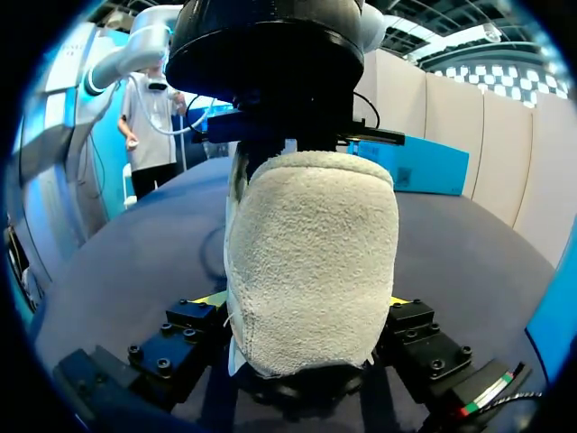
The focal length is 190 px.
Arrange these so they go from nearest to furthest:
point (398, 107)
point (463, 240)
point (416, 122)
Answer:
point (463, 240), point (398, 107), point (416, 122)

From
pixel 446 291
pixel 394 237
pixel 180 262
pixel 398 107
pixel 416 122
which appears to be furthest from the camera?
pixel 416 122

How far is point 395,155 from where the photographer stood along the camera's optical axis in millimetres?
378

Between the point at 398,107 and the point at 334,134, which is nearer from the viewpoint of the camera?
the point at 334,134

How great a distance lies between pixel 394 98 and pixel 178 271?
7.054 feet

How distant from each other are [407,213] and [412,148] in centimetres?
18.1

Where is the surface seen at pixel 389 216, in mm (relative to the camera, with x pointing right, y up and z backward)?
(31, 2, -61)

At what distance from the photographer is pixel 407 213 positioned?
310mm

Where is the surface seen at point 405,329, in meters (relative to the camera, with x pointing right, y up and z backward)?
(0.044, -0.046, -0.063)

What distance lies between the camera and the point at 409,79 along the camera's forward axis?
139.1cm

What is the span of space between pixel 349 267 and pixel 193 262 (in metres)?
0.189

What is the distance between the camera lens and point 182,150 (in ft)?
5.154

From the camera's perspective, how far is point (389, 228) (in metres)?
0.061

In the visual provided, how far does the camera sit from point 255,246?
0.203 feet

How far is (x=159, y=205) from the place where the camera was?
335mm

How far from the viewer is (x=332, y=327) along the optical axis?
0.181 feet

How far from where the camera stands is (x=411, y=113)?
159.1cm

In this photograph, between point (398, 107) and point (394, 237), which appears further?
point (398, 107)

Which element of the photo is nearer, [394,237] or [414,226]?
[394,237]

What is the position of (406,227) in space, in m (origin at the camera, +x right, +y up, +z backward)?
(0.163, -0.009, -0.262)

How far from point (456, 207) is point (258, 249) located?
49.0 cm

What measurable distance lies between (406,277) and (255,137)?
184mm

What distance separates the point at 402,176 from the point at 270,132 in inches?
15.96
